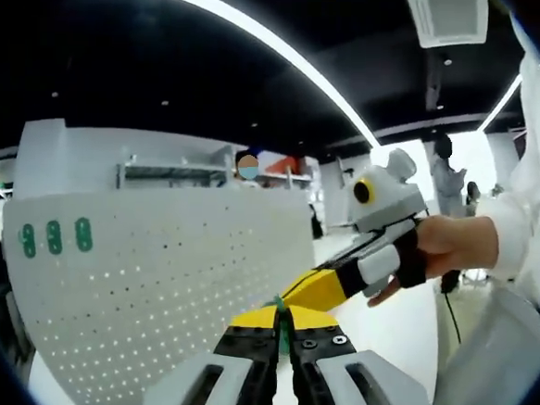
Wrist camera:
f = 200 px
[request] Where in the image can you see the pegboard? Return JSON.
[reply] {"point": [156, 302]}
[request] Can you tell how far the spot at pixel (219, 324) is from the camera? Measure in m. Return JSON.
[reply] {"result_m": 0.30}
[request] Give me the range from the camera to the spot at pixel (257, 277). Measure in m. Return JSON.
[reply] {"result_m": 0.39}
